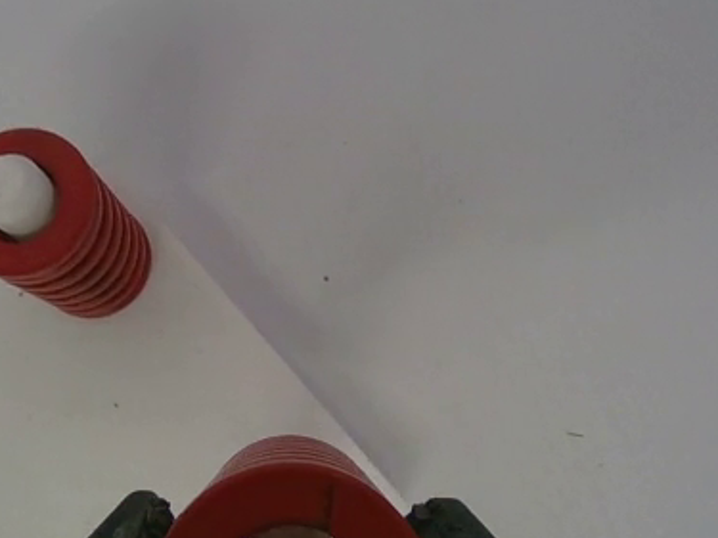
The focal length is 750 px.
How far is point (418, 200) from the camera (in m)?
0.212
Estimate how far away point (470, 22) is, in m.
0.224
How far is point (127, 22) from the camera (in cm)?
23.0
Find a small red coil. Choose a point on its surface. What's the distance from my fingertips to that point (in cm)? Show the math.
Where the fingertips would meet: at (276, 536), depth ≈ 9.6 cm
Small red coil: at (85, 261), depth ≈ 15.5 cm
Ahead = object depth − fingertip depth = 15.5 − 9.6 = 5.9 cm
Right of the fingertips ≈ -3.9 cm
Down from the fingertips ≈ -3.7 cm
Straight-line distance = √(ahead² + right² + down²) = √(5.9² + (-3.9)² + (-3.7)²) = 8.0 cm
